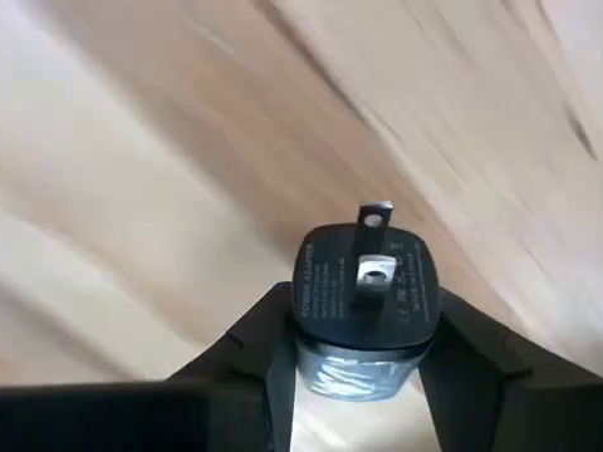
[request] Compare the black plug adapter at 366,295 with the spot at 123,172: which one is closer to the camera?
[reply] The black plug adapter at 366,295
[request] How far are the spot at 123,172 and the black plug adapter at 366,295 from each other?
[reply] 3 inches
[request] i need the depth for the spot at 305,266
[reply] 3 inches
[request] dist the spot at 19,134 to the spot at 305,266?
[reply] 4 inches
